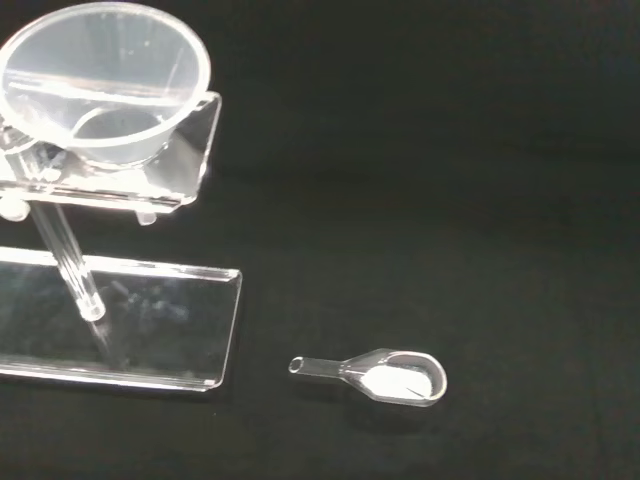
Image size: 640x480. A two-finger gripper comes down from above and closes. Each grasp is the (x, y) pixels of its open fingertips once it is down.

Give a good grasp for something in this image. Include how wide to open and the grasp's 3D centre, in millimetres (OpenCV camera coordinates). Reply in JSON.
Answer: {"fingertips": [[367, 343], [439, 415]], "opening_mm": 69, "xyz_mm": [55, 95, 423]}

